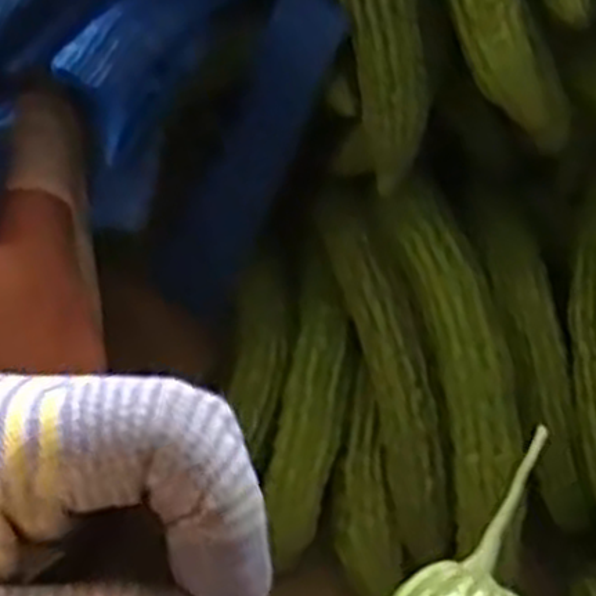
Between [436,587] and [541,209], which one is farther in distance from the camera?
[541,209]

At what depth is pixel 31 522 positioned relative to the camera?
20.5cm

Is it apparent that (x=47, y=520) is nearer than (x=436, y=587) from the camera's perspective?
Yes

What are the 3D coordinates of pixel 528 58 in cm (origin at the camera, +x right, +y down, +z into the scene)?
(13.1, -13.6, 59.4)

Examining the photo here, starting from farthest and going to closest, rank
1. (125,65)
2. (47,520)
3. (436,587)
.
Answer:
(125,65) > (436,587) > (47,520)

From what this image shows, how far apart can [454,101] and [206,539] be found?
19.79 inches

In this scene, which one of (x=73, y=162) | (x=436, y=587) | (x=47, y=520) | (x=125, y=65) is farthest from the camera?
(x=73, y=162)

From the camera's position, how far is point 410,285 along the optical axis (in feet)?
2.112

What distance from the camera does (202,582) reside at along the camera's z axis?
0.205 metres

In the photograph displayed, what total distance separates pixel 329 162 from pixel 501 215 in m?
0.130

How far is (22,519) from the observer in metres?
0.203

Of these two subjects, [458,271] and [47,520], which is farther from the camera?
[458,271]

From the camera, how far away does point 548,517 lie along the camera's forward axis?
671 millimetres

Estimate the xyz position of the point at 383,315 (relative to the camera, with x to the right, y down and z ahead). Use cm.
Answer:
(5.3, 1.1, 65.8)

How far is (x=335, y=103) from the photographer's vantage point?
64.2cm

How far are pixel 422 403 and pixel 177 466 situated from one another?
1.477 ft

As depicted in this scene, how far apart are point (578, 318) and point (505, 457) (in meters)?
0.101

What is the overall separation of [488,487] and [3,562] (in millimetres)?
423

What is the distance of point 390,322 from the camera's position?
0.653 metres

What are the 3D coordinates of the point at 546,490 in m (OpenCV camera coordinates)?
(0.155, 0.119, 0.665)

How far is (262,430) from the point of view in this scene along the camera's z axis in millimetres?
655

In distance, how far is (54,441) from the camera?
0.201 metres

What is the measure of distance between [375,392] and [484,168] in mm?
169
